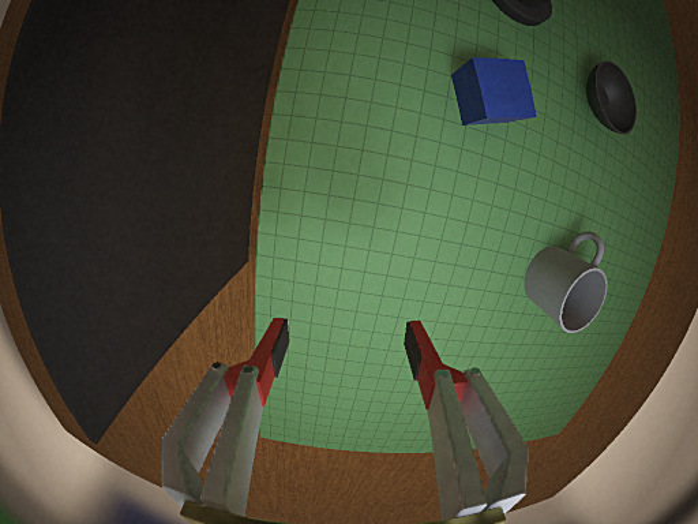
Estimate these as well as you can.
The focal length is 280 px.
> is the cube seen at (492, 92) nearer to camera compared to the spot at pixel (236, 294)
yes
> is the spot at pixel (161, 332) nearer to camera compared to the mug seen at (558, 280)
no
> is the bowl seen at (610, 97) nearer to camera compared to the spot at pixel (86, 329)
yes
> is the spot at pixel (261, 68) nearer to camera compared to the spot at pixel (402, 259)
no
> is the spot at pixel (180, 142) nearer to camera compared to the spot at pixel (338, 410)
no
